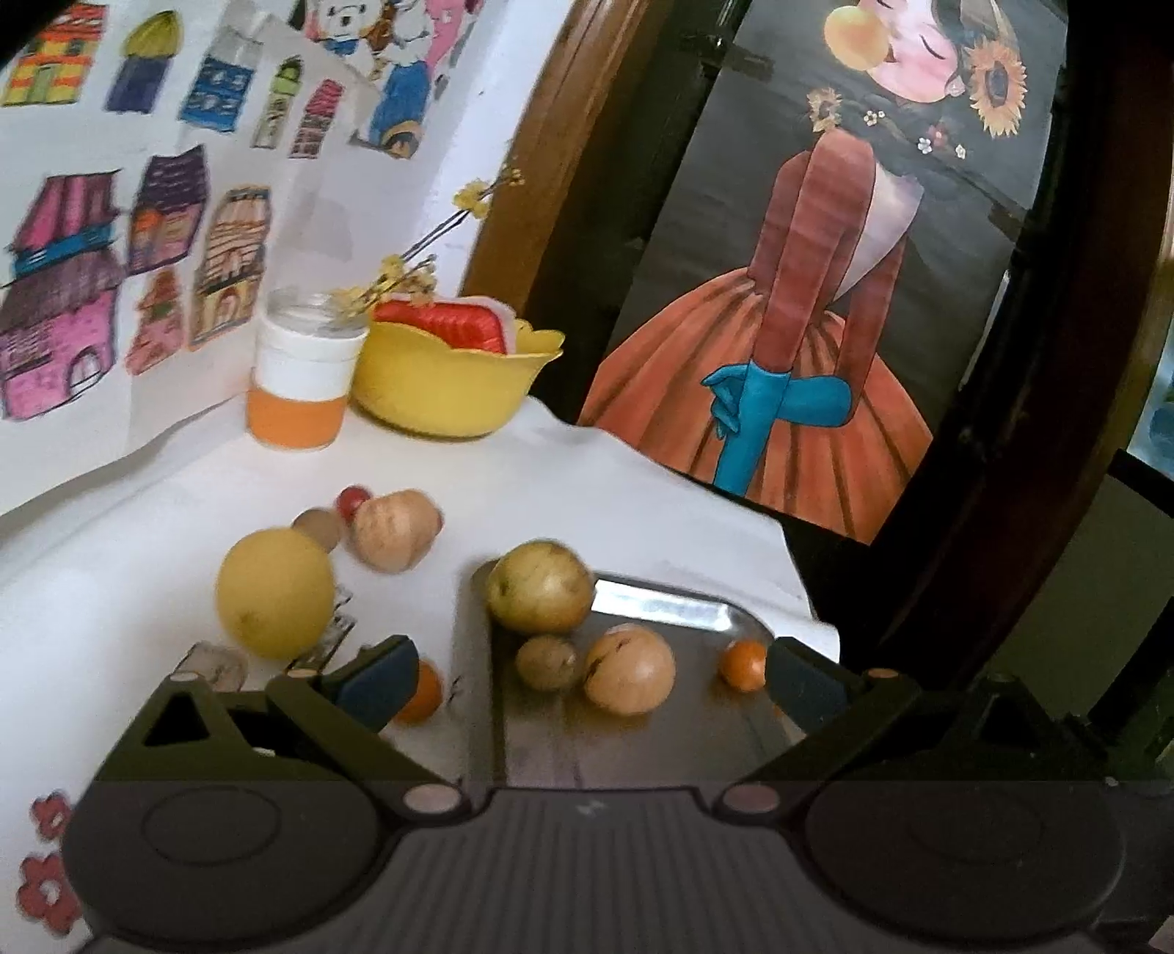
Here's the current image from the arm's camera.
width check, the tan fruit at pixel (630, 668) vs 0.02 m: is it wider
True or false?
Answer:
true
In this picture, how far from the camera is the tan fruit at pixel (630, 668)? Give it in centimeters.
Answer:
It's about 25.4 cm away.
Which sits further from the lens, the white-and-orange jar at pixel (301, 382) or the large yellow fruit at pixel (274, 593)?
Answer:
The white-and-orange jar is farther.
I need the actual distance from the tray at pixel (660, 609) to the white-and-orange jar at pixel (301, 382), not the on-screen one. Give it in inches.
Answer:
The distance is about 11.4 in.
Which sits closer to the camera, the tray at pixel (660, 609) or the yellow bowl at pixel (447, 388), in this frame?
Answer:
The closer one is the tray.
